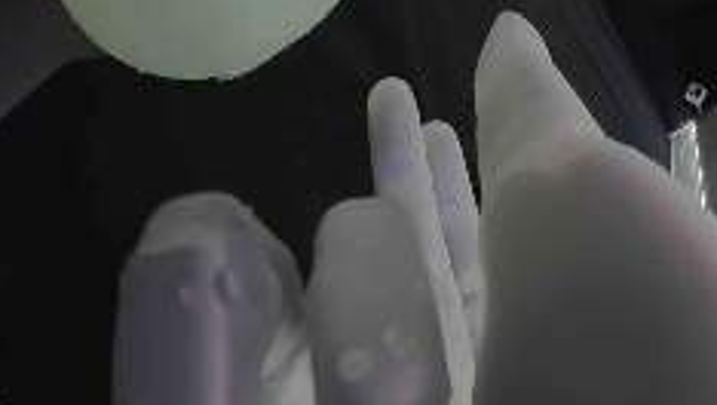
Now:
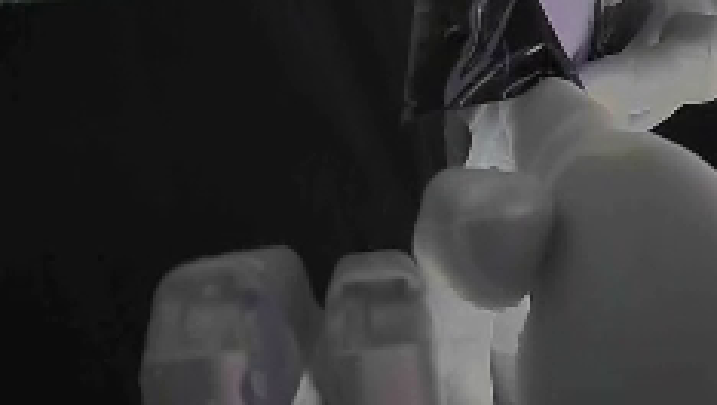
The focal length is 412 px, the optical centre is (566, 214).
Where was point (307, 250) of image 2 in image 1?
[337, 172]
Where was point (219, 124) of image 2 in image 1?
[243, 92]
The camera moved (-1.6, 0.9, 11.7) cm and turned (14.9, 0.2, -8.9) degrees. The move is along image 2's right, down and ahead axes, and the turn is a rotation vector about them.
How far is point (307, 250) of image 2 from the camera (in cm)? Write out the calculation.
Match in image 1: (337, 172)
Lens distortion: too large to triangulate
Estimated depth ≈ 59.1 cm
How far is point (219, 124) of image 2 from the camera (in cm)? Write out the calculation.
Match in image 1: (243, 92)
Lens distortion: too large to triangulate
Estimated depth ≈ 47.2 cm
